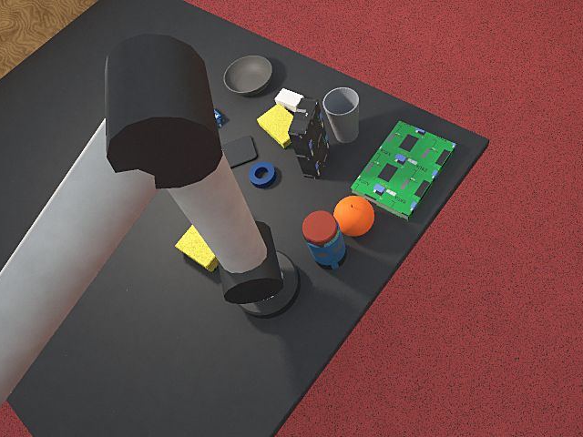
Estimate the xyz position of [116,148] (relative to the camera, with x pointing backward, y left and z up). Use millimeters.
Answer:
(-402, 155, 62)

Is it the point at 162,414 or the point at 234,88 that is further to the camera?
the point at 234,88

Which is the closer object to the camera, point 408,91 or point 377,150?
point 377,150

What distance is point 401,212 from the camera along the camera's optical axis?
88.1 centimetres

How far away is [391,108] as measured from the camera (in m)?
1.034

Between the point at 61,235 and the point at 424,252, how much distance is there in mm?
1585

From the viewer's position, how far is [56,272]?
1.495 feet

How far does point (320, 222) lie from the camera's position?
30.72 inches

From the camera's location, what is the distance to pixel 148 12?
142.6 cm

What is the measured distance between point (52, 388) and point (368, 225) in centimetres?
70.7

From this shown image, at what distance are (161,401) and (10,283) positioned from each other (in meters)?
0.472

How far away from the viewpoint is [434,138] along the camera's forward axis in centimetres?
94.4

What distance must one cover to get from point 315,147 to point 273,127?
17.9cm

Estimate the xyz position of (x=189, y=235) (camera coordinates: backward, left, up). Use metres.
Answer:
(-0.952, 0.215, -0.036)

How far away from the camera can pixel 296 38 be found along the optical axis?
2.594 m

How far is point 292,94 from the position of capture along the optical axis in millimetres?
1092
